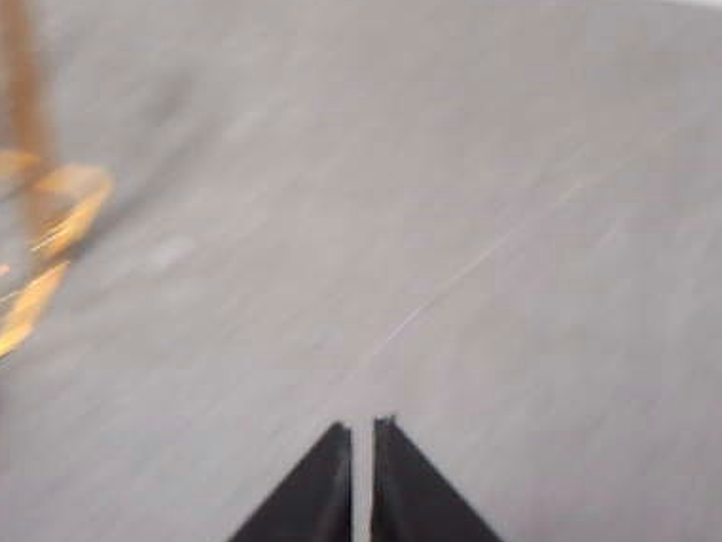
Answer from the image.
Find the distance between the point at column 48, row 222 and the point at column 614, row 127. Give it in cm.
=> approx 36.1 cm
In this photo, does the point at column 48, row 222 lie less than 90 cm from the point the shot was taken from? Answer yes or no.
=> Yes
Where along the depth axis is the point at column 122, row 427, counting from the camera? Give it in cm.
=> Roughly 37.1 cm.
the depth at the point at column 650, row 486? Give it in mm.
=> It's 382 mm away.
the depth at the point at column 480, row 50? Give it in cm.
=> Looks like 61.4 cm.
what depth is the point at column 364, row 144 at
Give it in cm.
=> 52.5 cm.
